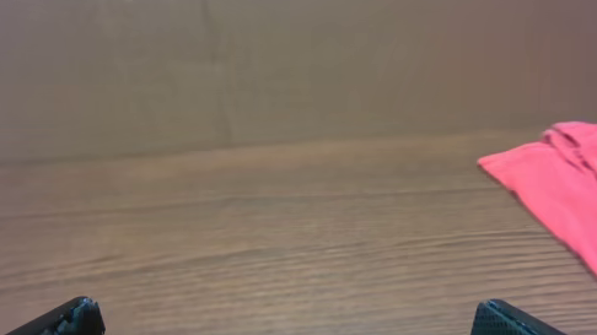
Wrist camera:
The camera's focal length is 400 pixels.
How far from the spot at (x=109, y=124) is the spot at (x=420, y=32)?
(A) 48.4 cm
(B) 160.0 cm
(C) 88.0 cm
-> (A)
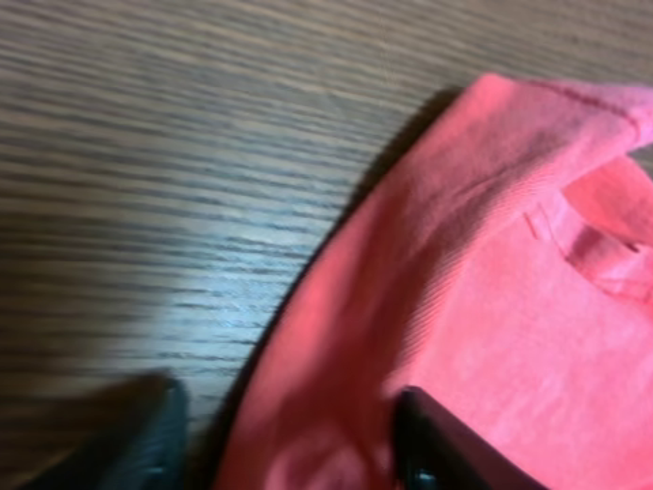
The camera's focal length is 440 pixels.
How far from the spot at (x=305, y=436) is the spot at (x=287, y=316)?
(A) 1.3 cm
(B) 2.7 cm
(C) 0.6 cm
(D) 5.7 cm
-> (B)
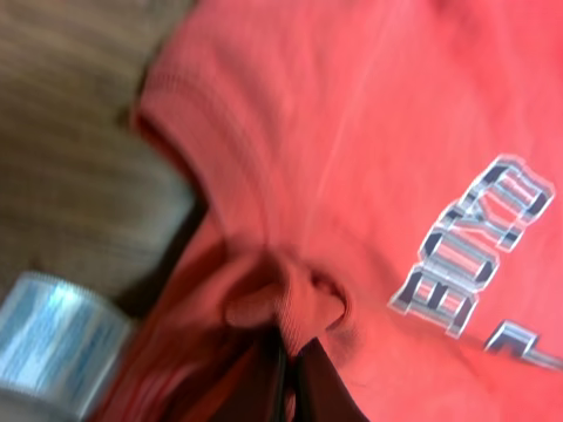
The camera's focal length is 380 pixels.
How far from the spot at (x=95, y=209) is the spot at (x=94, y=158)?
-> 1.6 cm
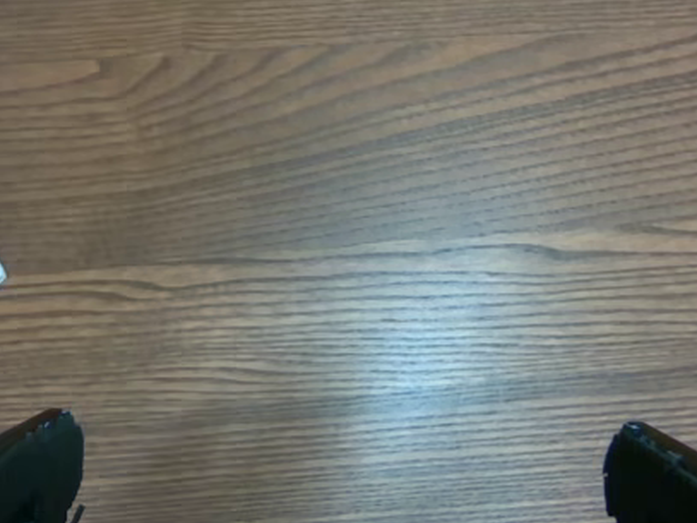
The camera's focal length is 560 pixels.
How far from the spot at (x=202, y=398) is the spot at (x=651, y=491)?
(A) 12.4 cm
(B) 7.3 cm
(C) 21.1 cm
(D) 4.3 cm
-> (C)
